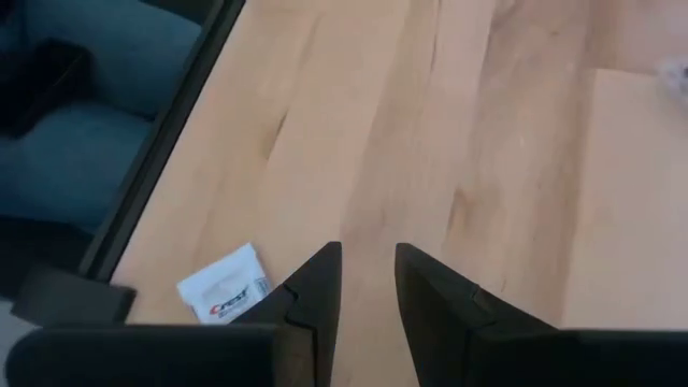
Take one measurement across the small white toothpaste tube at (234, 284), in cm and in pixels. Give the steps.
Actual size ≈ 3.5 cm
Opposite edges: (192, 309), (261, 269)
Size in the image = √((261 - 192)² + (309 - 269)²) = 80 px
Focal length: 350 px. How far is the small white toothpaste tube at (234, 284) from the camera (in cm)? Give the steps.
Depth = focal length · actual size / size in the image = 350 · 3.5 / 80 = 15.3 cm
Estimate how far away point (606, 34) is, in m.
0.174
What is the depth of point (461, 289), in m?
0.074
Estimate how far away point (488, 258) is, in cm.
14.7
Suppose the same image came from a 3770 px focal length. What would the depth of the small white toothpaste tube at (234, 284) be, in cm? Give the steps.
Depth = focal length · actual size / size in the image = 3770 · 3.5 / 80 = 164.9 cm
